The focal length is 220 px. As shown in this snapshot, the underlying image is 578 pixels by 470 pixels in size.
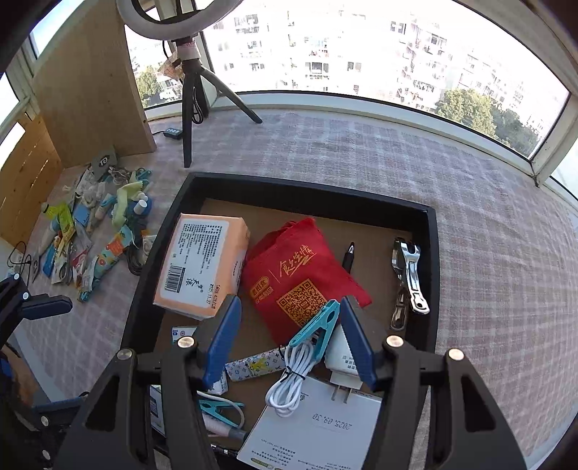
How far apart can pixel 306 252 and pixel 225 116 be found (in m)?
0.379

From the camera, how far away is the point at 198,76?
10.59 inches

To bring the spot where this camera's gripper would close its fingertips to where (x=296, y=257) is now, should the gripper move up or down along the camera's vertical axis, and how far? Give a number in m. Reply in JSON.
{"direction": "up", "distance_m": 0.021}

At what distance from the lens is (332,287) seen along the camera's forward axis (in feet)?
0.664

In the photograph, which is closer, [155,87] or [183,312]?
[183,312]

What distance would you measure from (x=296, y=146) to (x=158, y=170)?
0.267 metres

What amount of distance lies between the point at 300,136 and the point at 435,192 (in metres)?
0.248

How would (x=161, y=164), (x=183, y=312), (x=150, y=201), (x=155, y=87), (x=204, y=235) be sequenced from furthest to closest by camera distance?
(x=155, y=87) → (x=161, y=164) → (x=150, y=201) → (x=204, y=235) → (x=183, y=312)

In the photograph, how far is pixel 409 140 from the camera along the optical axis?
34.8 cm

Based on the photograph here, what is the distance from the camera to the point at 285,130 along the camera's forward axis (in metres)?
0.371

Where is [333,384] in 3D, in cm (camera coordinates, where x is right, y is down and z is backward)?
(3.9, 12.9, -16.8)

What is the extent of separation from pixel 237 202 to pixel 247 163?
3.19 inches

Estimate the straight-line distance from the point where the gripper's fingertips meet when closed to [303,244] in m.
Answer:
0.094

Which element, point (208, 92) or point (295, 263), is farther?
point (208, 92)

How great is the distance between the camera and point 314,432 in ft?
0.484

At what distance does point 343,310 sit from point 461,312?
228 millimetres

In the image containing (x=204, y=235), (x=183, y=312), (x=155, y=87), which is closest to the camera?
(x=183, y=312)

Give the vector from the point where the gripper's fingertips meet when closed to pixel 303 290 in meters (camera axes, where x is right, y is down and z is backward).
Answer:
(0.011, 0.008, -0.069)

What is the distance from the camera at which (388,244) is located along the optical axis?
0.262 m

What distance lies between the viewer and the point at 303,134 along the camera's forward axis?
1.194 ft

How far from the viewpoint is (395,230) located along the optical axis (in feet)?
0.884

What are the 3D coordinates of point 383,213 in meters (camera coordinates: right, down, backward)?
(0.114, -0.034, -0.253)

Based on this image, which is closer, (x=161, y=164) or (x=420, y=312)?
(x=420, y=312)

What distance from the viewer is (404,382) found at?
2.10 inches

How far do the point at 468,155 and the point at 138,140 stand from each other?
2.334 feet

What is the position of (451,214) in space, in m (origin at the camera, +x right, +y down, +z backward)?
(0.250, -0.042, -0.276)

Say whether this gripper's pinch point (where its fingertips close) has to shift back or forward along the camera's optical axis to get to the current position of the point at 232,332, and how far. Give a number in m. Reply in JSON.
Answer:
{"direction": "back", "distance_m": 0.031}
